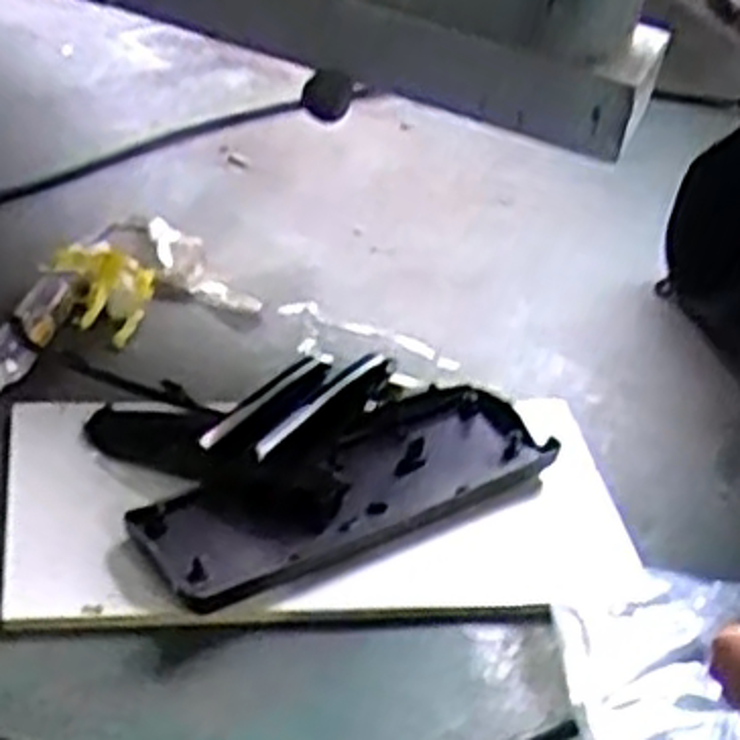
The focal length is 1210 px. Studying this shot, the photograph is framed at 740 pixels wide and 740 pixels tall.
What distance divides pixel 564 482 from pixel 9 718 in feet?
2.18

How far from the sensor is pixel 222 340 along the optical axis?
5.270ft

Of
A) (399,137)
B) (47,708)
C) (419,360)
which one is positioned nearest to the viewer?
(47,708)

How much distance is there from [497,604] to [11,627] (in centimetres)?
48.6

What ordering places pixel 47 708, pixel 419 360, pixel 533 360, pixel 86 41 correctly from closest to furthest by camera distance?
pixel 47 708 < pixel 419 360 < pixel 533 360 < pixel 86 41

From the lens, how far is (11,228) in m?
1.78

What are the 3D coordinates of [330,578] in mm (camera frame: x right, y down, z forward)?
(-40, 209, 1199)

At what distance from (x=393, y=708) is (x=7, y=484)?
48.3cm

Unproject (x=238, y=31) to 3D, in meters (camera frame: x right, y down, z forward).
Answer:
(-0.163, -0.415, 1.554)

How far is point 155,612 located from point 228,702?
4.92 inches

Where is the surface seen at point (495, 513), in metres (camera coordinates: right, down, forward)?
(0.137, 0.158, 1.326)

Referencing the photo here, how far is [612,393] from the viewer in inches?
63.70

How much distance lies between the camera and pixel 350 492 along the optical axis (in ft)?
4.25

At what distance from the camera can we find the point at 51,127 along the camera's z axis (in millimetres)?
2198

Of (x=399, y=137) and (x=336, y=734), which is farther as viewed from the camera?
(x=399, y=137)

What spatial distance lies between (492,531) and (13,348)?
0.60 metres

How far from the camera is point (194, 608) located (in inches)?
45.24

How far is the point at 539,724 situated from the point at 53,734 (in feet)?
1.46

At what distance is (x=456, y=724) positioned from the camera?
109.5cm

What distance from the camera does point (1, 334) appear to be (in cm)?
145.0

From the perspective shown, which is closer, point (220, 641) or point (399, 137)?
point (220, 641)

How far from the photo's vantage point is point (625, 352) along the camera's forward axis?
1654 millimetres

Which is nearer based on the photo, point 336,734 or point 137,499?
point 336,734
